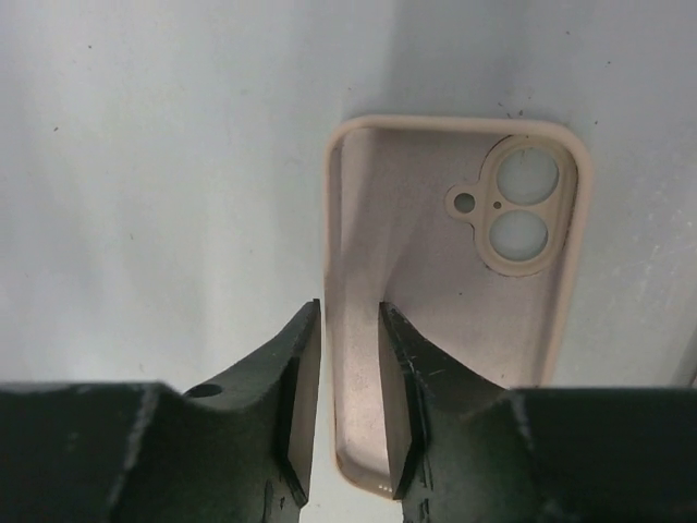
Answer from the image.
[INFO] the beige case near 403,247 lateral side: right
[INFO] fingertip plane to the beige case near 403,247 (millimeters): 12
